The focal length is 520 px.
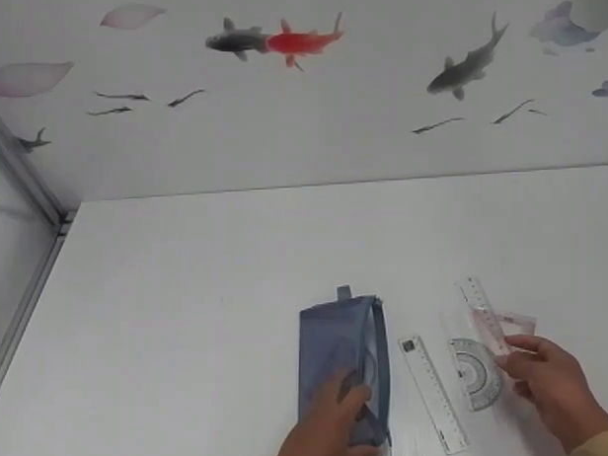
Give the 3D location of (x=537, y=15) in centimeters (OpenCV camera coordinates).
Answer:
(30.4, -27.5, 68.6)

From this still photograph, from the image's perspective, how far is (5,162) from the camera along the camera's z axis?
88.0cm

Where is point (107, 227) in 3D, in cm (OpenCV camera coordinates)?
(-33.9, 0.0, 92.3)

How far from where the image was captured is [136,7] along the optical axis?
715 millimetres

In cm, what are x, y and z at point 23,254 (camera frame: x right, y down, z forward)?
(-48.6, 4.7, 93.1)

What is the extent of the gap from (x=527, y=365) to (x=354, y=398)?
0.600 feet

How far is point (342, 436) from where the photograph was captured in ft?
1.687

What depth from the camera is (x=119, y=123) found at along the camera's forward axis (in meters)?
0.856

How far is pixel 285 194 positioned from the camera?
91.3cm

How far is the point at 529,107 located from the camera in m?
0.787

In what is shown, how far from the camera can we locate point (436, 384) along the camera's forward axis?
64.0 cm

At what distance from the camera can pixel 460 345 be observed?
673mm

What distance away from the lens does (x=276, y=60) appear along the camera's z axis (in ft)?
2.489
